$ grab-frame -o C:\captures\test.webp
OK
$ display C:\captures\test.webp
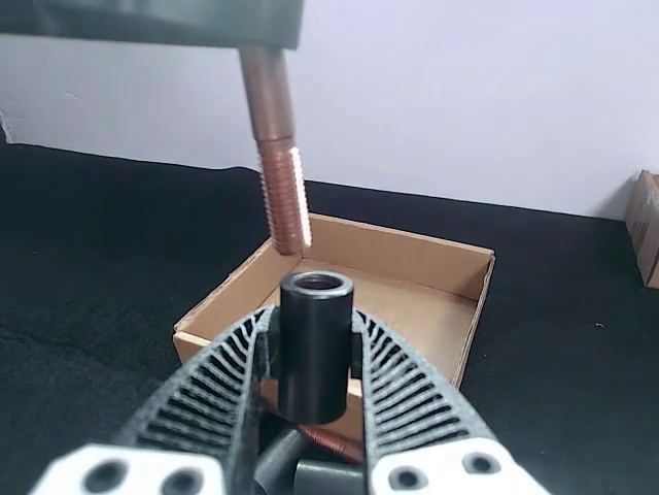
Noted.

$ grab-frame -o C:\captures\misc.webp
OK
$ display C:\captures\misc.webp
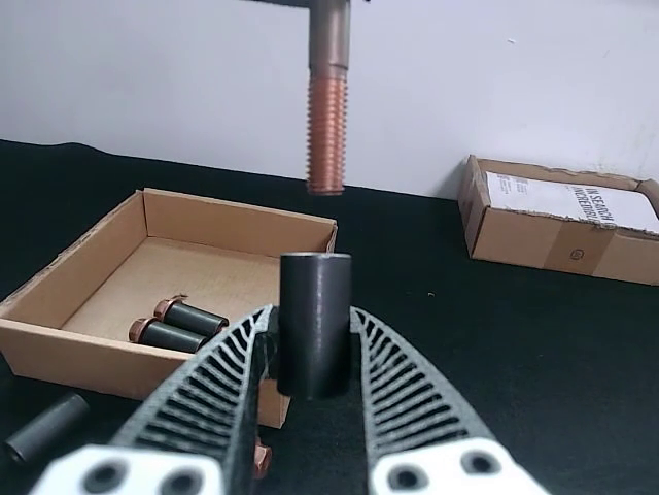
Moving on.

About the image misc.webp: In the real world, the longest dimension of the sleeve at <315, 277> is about 1.5 inches.
